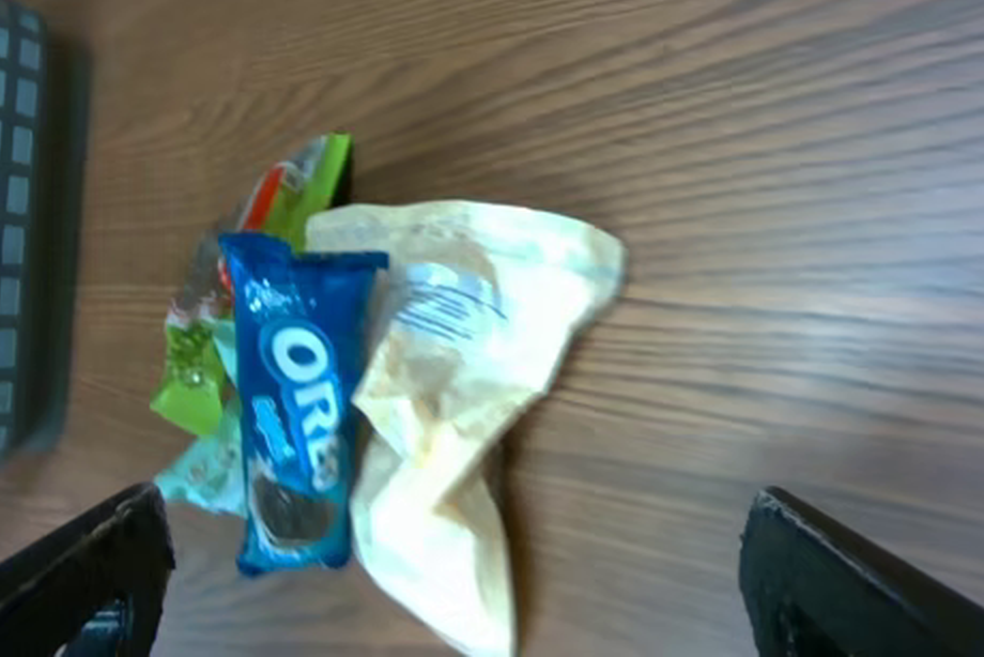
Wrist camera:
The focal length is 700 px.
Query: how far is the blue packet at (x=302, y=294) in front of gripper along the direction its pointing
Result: 6.0 in
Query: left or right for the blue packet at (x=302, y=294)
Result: left
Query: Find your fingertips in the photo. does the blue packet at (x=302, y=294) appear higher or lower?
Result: higher
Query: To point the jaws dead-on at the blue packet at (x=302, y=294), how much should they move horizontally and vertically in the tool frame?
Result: 2.2 in left, 1.6 in down
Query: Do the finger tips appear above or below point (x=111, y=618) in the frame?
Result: above
